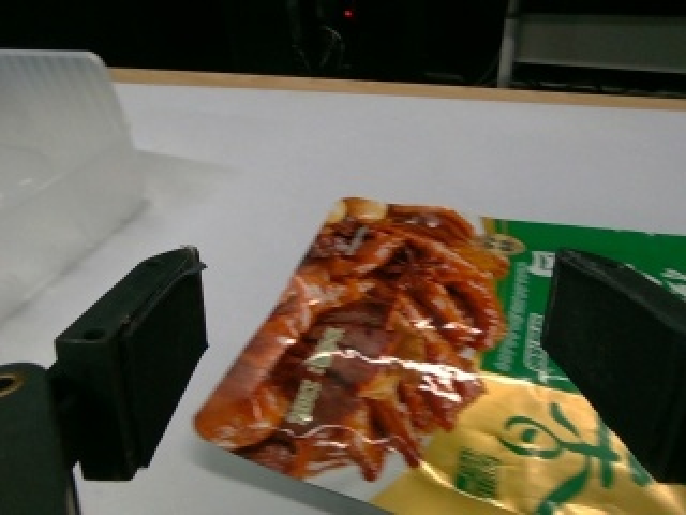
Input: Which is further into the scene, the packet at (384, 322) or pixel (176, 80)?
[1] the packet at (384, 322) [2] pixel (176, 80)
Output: [2]
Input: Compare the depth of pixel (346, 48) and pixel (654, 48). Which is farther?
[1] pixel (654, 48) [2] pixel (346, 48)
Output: [2]
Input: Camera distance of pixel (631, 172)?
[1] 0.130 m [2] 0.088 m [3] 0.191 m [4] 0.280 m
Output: [4]
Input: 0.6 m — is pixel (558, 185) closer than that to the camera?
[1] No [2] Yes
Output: [2]
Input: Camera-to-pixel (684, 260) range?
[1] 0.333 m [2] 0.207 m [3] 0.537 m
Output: [2]
